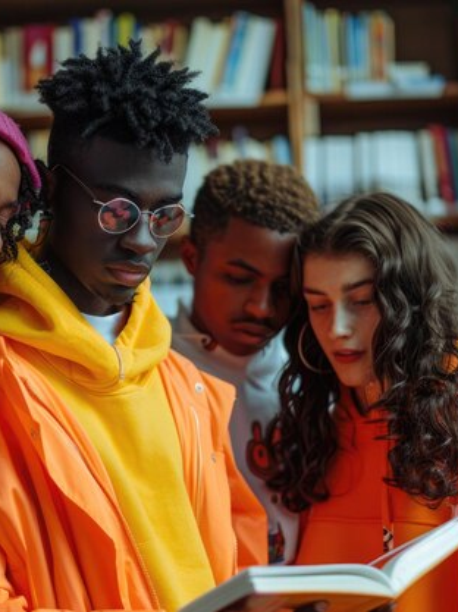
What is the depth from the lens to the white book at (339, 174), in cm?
341.2
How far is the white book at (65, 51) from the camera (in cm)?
347.1
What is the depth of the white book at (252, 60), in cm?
344.5
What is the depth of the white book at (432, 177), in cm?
338.5
